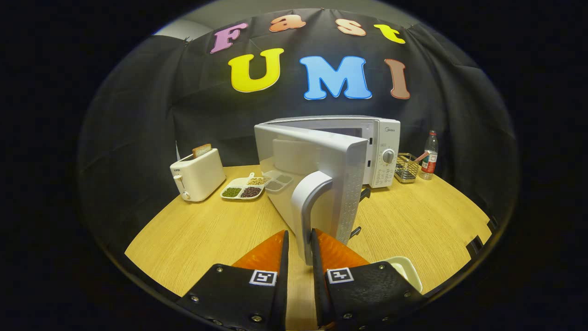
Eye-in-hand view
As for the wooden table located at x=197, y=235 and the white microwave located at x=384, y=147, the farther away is the white microwave.
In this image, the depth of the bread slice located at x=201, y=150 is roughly 48.5 cm.
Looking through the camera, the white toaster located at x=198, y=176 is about 44.0 cm away.
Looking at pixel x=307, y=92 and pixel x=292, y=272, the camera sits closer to pixel x=292, y=272.
